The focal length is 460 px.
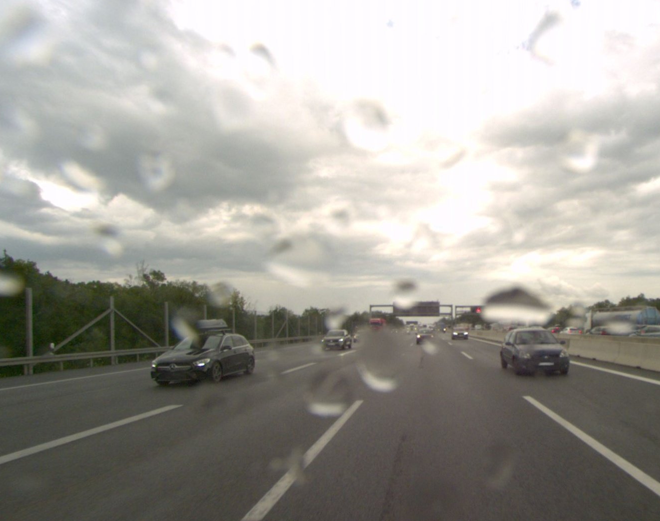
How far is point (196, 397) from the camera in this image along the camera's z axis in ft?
40.6

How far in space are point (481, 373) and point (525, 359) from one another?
2003 millimetres

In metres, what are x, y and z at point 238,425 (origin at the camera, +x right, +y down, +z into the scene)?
(-1.56, 2.96, 8.29)

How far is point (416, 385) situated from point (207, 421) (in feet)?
18.8

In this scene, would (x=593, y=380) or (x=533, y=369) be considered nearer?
(x=593, y=380)

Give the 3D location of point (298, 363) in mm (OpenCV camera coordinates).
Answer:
(-1367, 5101, 22764)

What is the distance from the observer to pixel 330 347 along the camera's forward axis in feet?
113

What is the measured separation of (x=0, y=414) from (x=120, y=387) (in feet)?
14.4

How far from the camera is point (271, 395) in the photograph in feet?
38.9

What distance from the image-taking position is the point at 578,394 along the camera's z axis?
917 centimetres

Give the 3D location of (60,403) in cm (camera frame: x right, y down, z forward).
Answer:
(-654, 367, 1265)

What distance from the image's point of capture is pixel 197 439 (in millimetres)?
7398

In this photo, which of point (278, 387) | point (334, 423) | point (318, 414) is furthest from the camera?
point (278, 387)

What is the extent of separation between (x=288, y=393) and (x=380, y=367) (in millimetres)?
6904

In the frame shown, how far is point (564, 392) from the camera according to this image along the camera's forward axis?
9612 millimetres

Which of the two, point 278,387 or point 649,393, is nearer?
point 649,393

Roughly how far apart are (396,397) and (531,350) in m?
7.19

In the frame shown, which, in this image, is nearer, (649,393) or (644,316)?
(649,393)

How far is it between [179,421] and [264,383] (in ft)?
19.6

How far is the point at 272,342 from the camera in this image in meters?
61.1

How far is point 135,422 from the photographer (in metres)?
9.19

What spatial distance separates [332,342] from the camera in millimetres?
34607

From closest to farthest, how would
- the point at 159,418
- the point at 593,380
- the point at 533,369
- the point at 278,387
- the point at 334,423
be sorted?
1. the point at 334,423
2. the point at 159,418
3. the point at 593,380
4. the point at 278,387
5. the point at 533,369
